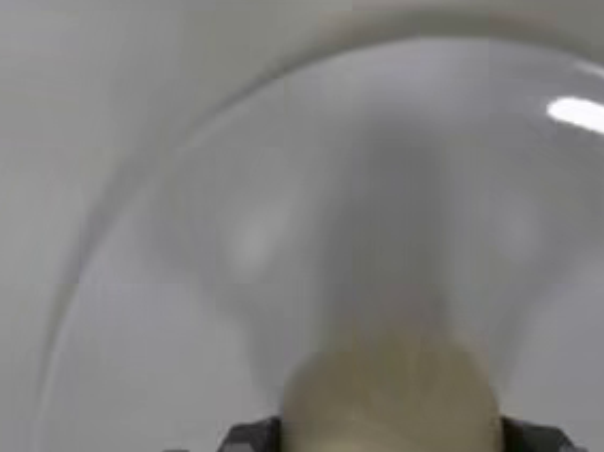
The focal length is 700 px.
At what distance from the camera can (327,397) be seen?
0.219 meters

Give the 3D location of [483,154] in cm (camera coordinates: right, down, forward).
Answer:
(7.2, -2.8, 27.2)

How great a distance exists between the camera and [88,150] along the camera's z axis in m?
0.290

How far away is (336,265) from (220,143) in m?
0.064

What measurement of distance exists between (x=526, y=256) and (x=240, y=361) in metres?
0.123

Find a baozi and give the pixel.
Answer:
(391,408)

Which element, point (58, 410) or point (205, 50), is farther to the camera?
point (205, 50)

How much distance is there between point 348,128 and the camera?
26.9 cm

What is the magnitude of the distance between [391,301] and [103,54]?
0.503 feet

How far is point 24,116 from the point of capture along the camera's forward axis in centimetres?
29.1

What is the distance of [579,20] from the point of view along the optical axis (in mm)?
297

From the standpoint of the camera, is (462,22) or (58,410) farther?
(462,22)

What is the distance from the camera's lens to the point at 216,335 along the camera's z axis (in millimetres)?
274

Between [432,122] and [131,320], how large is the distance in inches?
5.39

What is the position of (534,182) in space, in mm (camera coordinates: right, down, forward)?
(94, -17, 276)

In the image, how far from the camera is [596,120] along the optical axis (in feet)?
0.873

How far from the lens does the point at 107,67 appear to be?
0.293 metres
